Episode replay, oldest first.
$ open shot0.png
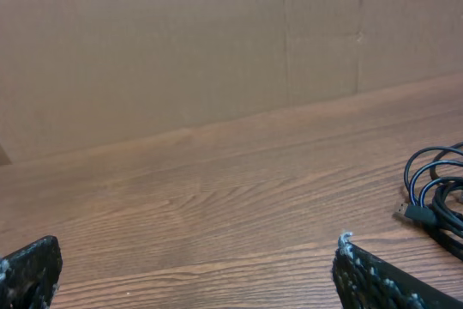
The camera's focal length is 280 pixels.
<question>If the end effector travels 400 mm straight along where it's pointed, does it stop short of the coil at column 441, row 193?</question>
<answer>Nope</answer>
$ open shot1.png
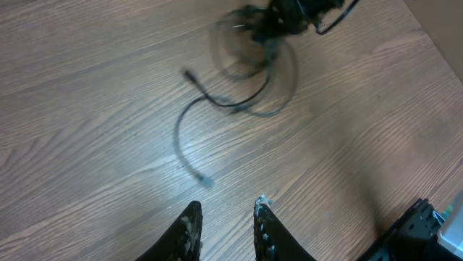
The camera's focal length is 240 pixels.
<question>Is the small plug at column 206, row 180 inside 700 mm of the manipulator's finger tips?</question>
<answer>Yep</answer>
